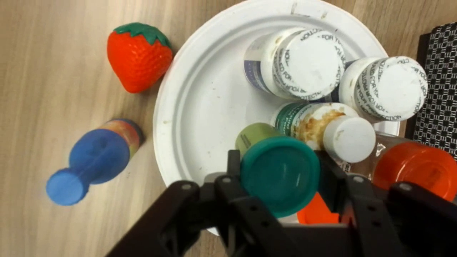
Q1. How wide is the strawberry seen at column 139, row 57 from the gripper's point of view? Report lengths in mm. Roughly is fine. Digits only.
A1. 44

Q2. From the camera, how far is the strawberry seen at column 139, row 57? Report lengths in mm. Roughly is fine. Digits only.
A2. 175

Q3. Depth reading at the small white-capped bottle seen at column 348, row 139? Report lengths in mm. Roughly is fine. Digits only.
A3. 148

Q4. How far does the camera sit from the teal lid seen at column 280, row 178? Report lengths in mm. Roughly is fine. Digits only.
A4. 159

